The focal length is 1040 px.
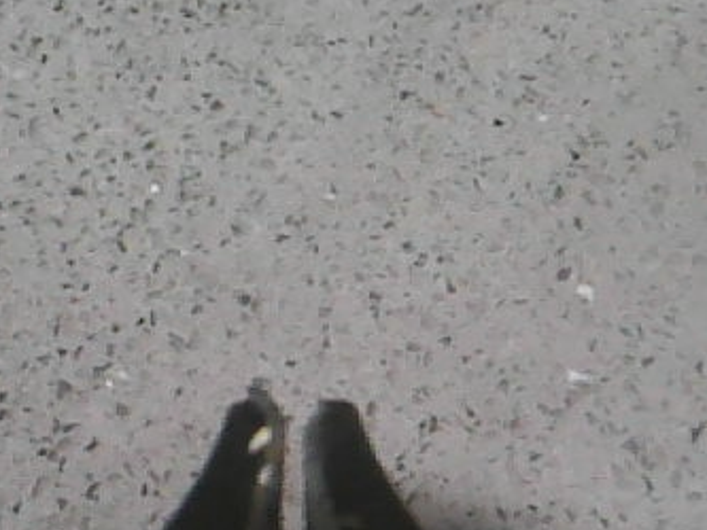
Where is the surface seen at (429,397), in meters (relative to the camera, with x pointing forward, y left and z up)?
(0.216, -0.015, -0.027)

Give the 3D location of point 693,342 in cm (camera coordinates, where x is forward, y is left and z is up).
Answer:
(23.5, -7.4, -1.7)

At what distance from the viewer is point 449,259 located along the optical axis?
0.753ft

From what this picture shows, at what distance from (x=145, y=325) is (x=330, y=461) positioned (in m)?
0.115

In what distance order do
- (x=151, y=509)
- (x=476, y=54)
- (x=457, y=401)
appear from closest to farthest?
1. (x=151, y=509)
2. (x=457, y=401)
3. (x=476, y=54)

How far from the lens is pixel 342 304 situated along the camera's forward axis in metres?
0.220

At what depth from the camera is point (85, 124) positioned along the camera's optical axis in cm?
22.2

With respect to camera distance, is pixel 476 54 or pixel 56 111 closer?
pixel 56 111

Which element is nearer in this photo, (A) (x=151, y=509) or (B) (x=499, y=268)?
(A) (x=151, y=509)

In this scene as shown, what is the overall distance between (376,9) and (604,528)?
128 millimetres

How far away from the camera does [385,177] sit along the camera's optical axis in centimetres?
23.4

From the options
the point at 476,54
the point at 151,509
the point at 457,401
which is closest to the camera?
the point at 151,509

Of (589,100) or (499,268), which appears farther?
(589,100)

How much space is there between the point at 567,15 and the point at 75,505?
167mm

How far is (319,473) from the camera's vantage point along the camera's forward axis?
9.7cm

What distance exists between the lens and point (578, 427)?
22.1 cm

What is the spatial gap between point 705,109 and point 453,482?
11.8cm

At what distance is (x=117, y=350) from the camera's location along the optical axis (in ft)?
0.671

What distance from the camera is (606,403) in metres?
0.225

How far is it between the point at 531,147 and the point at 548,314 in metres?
0.042

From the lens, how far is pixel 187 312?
0.692 feet

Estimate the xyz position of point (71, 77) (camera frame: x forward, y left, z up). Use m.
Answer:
(0.225, 0.063, 0.042)

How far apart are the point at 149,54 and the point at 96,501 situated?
0.326 ft
